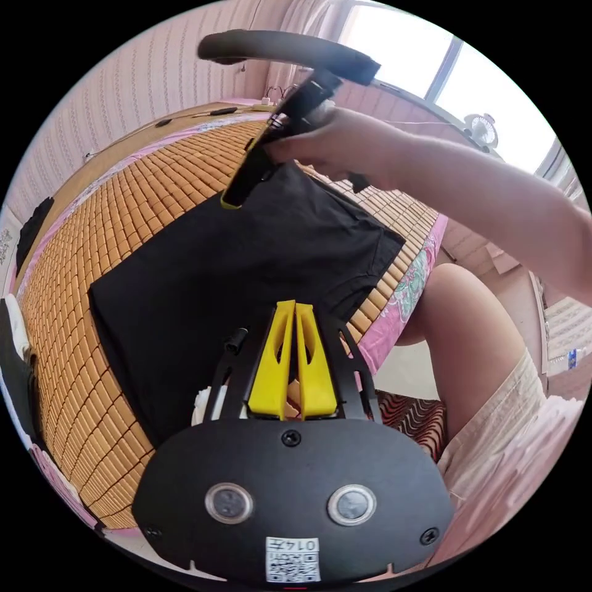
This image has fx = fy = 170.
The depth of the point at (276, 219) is 0.314 m.
